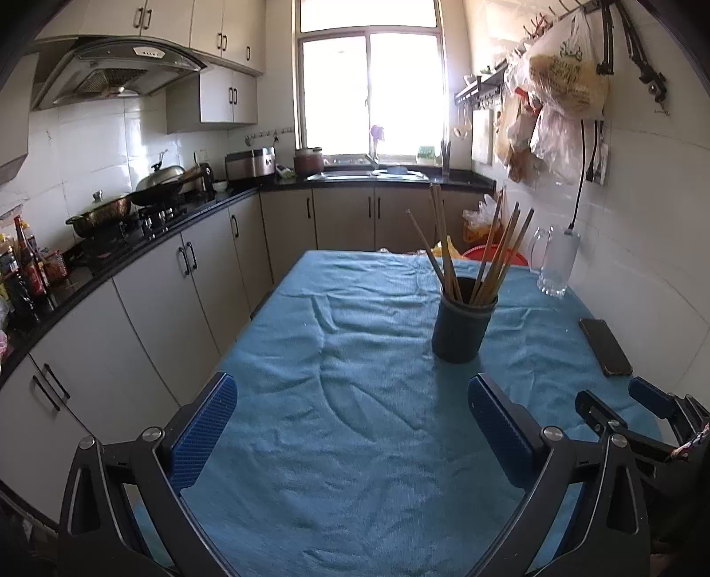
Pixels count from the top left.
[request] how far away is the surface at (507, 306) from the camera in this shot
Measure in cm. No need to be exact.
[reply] 48 cm
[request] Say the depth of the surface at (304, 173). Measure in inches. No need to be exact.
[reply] 70 in
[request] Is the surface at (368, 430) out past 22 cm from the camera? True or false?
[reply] true
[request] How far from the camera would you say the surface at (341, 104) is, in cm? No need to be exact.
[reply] 175 cm
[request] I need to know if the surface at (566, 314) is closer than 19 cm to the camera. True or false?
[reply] false
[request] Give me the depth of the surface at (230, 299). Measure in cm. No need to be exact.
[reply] 137 cm
